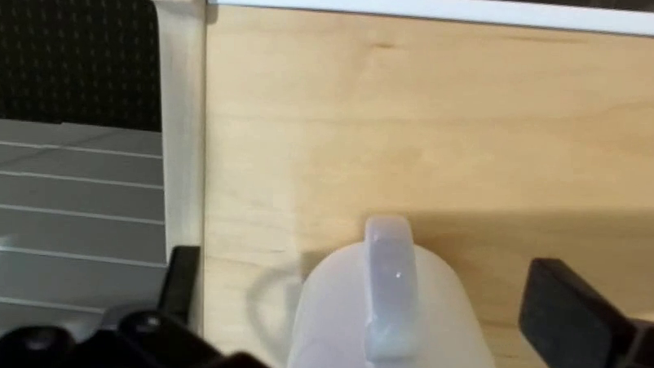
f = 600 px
> Which object lies further away from the lens, the point at (198, 346) or the mug at (394, 311)?
The mug at (394, 311) is farther.
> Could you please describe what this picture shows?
A white mug with its handle facing the camera is positioned between two dark gripper fingers over a light wooden surface, with a grey slatted area to the left.
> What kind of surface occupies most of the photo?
A light-coloured wooden surface.
> Do you think the point at (308, 332) or the point at (316, 248) is closer to the camera?
The point at (308, 332) is closer to the camera.
> Camera-to-point at (336, 43) range in cm?
Its depth is about 25.4 cm.
> Find the depth of the point at (614, 179). Measure in cm.
That's 28.8 cm.
